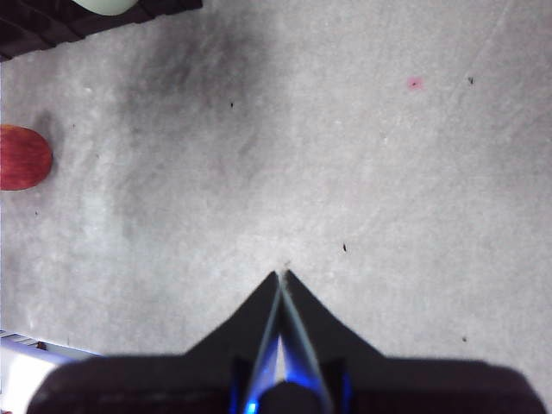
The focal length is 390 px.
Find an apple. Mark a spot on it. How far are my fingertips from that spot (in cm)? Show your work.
Where the fingertips would meet: pixel (282, 280), depth ≈ 13.4 cm
Apple: pixel (23, 158), depth ≈ 42.4 cm
Forward = object depth - fingertip depth = 42.4 - 13.4 = 29.0 cm
Right of the fingertips ≈ -28.1 cm
Down from the fingertips ≈ -7.8 cm
Total distance = √(forward² + right² + down²) = √(29.0² + (-28.1)² + (-7.8)²) = 41.1 cm
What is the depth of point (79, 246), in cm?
44.4
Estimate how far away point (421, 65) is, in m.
0.286
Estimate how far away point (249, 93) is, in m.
0.349
